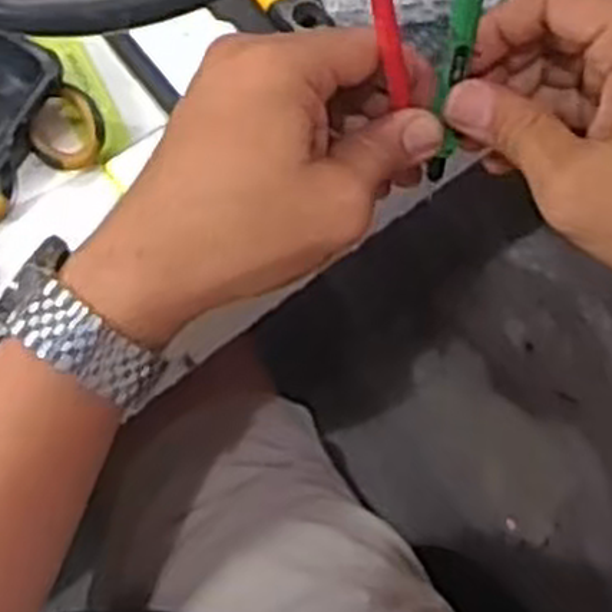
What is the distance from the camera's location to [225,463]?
68.8 cm

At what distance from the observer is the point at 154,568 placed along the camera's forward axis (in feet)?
2.238

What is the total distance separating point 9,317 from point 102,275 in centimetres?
3.8

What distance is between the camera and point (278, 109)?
1.233 ft

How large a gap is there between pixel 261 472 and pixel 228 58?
1.161 feet

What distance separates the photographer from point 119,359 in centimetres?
38.4

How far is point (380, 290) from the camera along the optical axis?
1.291 m

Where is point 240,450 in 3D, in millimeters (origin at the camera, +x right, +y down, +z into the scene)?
(-39, 85, 692)

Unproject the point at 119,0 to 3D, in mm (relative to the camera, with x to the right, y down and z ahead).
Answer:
(-57, -93, 332)

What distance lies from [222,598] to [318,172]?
344mm

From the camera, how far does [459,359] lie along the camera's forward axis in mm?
1293

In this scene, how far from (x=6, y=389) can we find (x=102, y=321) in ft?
0.129

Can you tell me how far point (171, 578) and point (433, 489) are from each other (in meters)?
0.633

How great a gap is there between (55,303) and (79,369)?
0.024 m

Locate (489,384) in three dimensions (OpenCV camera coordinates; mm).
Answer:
(207, 86, 1289)

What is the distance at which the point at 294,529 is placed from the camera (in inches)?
26.42

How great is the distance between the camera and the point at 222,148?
0.378 metres

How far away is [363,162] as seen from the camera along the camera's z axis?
399mm
